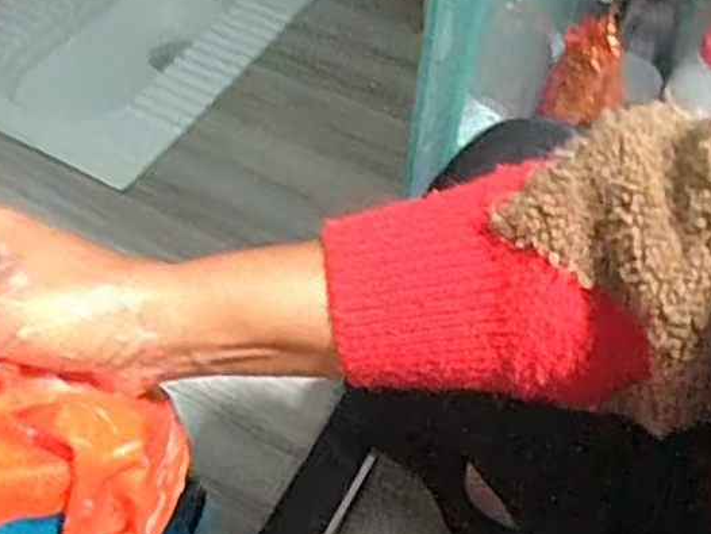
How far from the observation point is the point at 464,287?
30.5 cm

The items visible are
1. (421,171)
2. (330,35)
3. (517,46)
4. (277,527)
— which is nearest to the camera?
(421,171)

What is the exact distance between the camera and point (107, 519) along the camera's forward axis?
307 millimetres

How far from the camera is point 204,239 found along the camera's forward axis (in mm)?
1026

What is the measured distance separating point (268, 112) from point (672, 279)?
0.973 m

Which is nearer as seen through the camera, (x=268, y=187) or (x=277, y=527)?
(x=277, y=527)

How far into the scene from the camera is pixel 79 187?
1033 millimetres

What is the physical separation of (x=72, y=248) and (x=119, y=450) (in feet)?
0.253

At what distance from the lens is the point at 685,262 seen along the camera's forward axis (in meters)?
0.278

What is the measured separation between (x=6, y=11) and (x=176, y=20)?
0.932ft

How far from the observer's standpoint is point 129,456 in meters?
0.291

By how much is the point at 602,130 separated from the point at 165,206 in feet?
2.651

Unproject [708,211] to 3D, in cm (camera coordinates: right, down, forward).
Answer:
(11.7, -1.9, 27.5)

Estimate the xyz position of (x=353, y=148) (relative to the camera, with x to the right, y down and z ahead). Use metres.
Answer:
(-0.003, -0.169, 1.153)

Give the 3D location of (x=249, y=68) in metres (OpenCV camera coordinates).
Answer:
(-0.158, -0.295, 1.197)

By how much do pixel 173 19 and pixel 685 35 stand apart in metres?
0.829

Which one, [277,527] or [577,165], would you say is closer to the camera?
[577,165]

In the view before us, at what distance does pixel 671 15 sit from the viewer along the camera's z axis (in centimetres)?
111.4

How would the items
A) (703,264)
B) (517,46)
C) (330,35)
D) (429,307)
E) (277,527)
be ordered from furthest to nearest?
1. (330,35)
2. (517,46)
3. (277,527)
4. (429,307)
5. (703,264)

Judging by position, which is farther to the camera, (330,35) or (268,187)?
(330,35)

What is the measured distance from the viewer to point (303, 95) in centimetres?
117.8

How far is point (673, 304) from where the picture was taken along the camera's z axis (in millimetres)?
277

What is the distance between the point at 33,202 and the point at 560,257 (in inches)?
34.90
